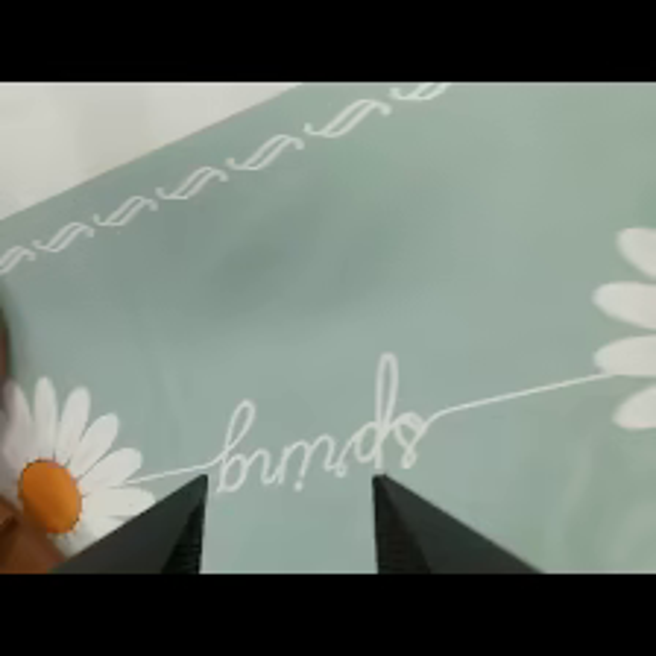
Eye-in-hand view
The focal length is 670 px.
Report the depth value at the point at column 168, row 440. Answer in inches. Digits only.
12.1

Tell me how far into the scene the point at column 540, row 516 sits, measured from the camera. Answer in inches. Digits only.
9.9

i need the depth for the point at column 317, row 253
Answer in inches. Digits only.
10.6

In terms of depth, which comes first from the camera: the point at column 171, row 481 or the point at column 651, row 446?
point at column 651, row 446

